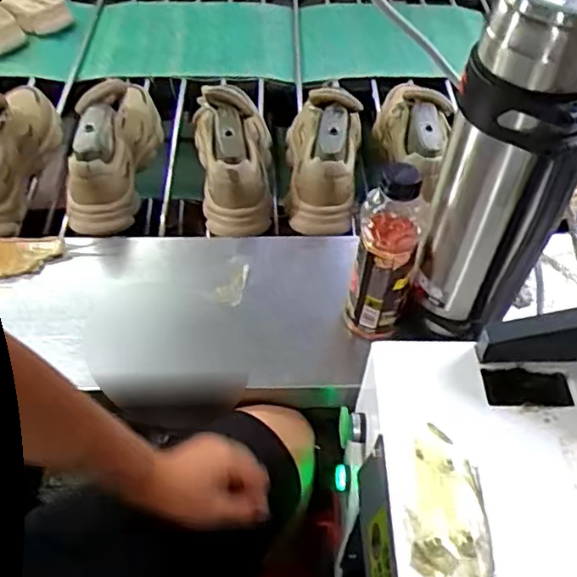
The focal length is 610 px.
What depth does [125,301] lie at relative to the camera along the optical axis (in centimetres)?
77.7

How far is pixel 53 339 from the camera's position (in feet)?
2.387

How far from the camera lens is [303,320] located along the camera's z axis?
2.506 feet

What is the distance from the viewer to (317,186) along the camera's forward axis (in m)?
0.848

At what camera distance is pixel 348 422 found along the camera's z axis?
0.602 m

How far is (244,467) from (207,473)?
0.035 metres

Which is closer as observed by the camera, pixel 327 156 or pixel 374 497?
pixel 374 497

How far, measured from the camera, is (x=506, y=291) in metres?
0.652

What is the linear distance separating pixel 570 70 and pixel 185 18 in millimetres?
887

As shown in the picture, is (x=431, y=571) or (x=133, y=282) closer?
(x=431, y=571)

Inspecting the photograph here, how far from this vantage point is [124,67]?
112.8cm

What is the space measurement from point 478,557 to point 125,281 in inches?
20.46

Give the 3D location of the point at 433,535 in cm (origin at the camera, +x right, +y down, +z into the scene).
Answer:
(10.8, 18.4, 45.7)

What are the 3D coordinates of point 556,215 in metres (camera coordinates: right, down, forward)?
(0.248, -0.068, 0.570)

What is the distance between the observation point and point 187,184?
4.711 ft

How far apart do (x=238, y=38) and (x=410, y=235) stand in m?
0.696

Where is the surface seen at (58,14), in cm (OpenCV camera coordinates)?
(-42.3, -50.6, 113.1)

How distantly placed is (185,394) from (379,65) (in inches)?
28.46

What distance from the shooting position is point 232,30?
3.758 ft

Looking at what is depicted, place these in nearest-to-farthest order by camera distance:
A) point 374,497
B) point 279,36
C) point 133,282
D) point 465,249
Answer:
1. point 374,497
2. point 465,249
3. point 133,282
4. point 279,36

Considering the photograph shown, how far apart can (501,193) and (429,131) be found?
0.278 metres

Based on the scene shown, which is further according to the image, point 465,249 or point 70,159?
point 70,159

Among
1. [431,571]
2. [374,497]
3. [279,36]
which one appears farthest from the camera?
[279,36]
